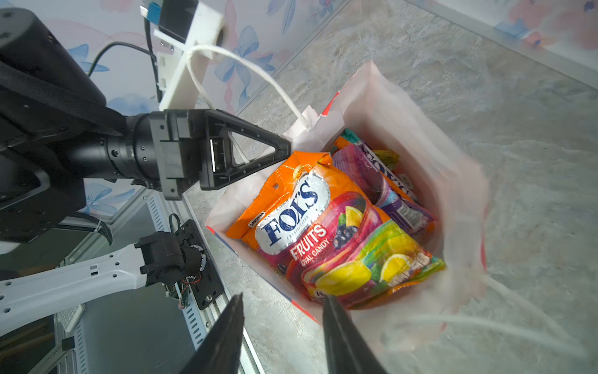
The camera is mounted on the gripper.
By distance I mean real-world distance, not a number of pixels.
Question: Straight-line distance, point [333, 214] to point [125, 237]? A rough figure will do.
Answer: The straight-line distance between point [333, 214] and point [125, 237] is 70 centimeters.

Question: Quick check: how far is point [396, 165] from point [322, 267]? A rough figure will do.
Answer: Going straight from point [396, 165] to point [322, 267] covers 13 centimeters.

Question: Measure the straight-line distance from point [203, 239] to point [401, 48]. A rough figure will do.
Answer: The straight-line distance between point [203, 239] and point [401, 48] is 62 centimeters.

Question: Camera distance of point [125, 237]? A rough figure will do.
Answer: Looking through the camera, point [125, 237] is about 64 centimeters away.

Question: Is it more than 9.3 centimeters from the camera to point [396, 165]? Answer yes or no.
Answer: Yes

Question: For this image, is the camera closer to point [401, 48] or not, when compared with point [322, 267]? Answer yes or no.
Answer: No

Question: At what distance from the camera does point [203, 239] appear? A rough figure will do.
Answer: The range from the camera to point [203, 239] is 53 centimeters.

